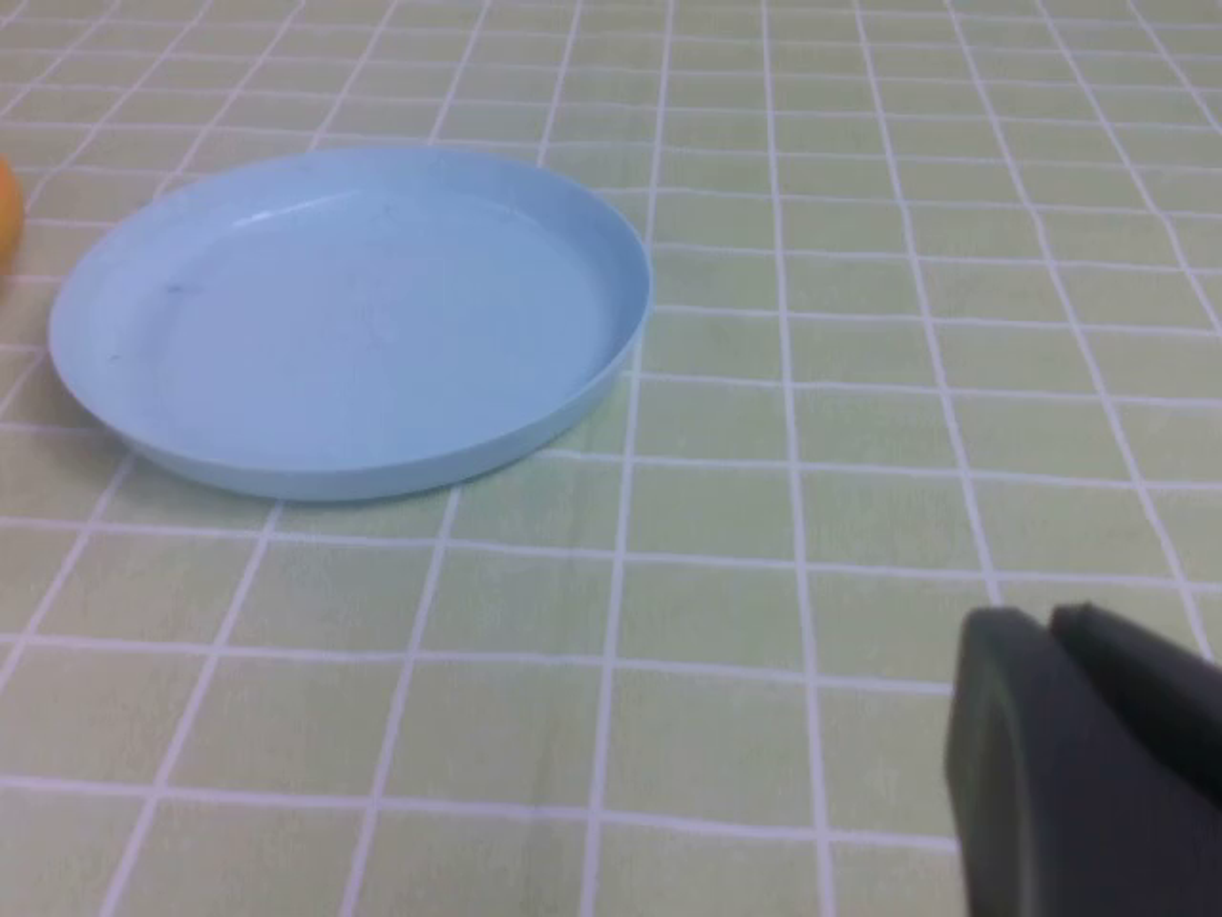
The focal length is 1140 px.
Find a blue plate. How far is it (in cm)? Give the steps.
Position in the image: (354, 316)
Opposite edges: (48, 333), (643, 318)
Size in pixels = √((643 − 48)² + (333 − 318)²) = 595 px
Physical size ≈ 17.9 cm
Depth = focal length × physical size ÷ size in pixels = 1140 × 17.9 ÷ 595 = 34.3 cm
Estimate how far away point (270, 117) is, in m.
0.485
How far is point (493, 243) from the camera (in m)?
0.408
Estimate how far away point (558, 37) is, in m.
0.549
